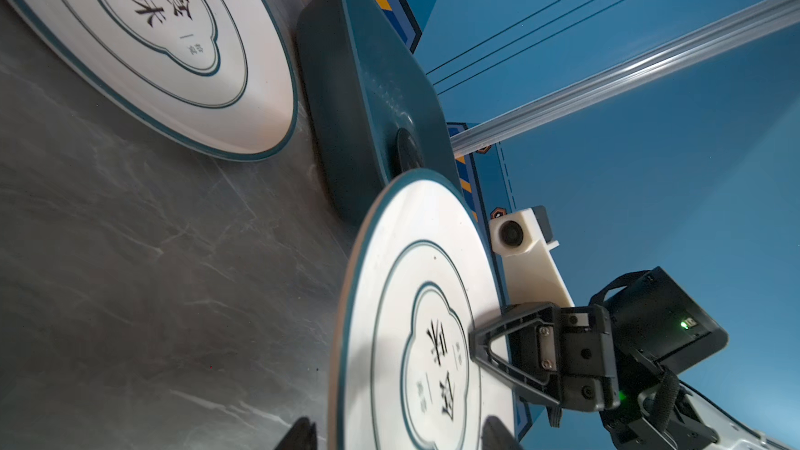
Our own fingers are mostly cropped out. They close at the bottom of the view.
lateral gap from the gripper to the cream plate located at [414, 399]: 0.007 meters to the right
L/R of the dark teal plastic bin located at [344, 50] w.r.t. gripper: Left
remaining stroke from the gripper tips to the dark teal plastic bin located at [344, 50]: 0.257 meters
forward TCP travel left to the cream plate located at [414, 399]: 0.026 meters
